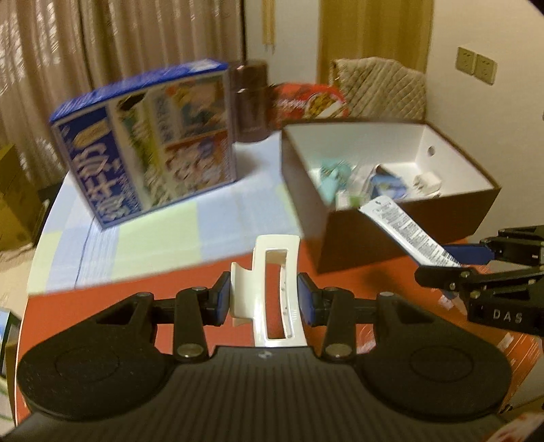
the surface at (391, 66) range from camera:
0.642 meters
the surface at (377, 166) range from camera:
0.480 meters
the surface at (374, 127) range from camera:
0.454 meters
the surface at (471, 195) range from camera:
0.276 meters
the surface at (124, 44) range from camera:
0.964 meters
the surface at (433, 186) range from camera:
0.441 meters
